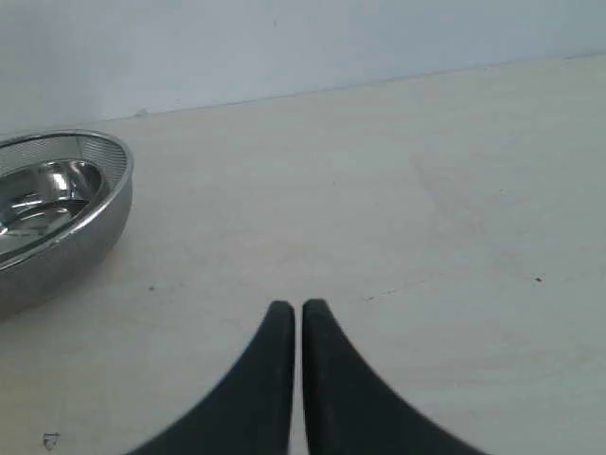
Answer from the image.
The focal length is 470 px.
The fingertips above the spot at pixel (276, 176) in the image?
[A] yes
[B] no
B
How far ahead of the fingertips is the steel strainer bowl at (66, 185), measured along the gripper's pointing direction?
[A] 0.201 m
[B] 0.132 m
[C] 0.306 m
C
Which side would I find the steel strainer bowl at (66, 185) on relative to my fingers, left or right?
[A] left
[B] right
A
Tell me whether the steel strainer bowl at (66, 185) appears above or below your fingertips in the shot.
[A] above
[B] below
A
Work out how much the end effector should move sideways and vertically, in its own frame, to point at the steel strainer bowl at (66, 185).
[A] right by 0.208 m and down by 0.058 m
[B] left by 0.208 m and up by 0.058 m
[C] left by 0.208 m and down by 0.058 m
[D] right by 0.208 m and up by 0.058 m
C
